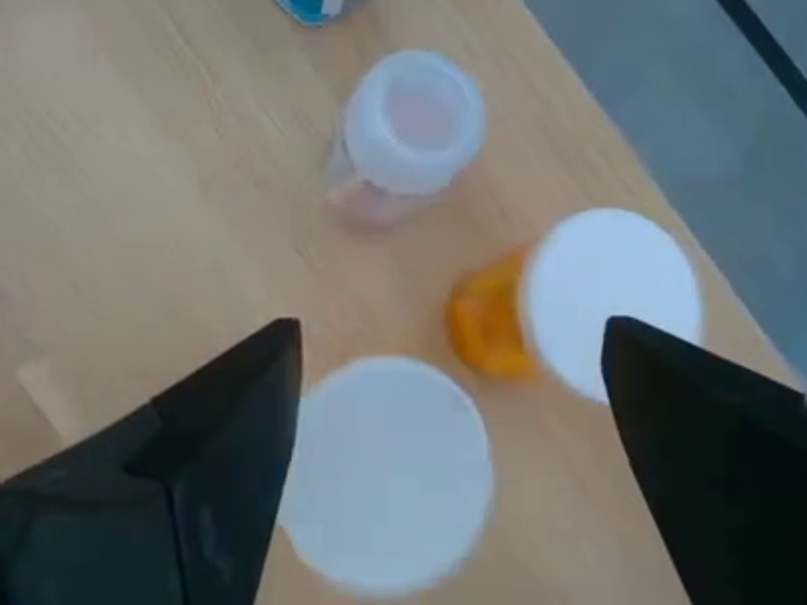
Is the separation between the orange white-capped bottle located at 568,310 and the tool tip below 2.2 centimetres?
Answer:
No
